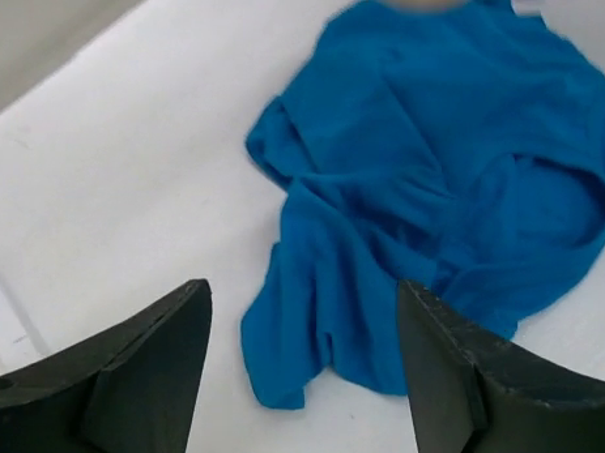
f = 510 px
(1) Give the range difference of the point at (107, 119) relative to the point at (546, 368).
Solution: approx. 45.3 cm
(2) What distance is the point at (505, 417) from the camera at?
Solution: approx. 6.3 cm
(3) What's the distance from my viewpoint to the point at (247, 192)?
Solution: approx. 46.0 cm
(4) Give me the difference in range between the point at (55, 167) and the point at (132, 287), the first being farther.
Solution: approx. 7.7 cm
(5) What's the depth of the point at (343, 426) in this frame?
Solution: approx. 36.1 cm
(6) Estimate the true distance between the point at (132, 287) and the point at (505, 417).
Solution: approx. 41.9 cm
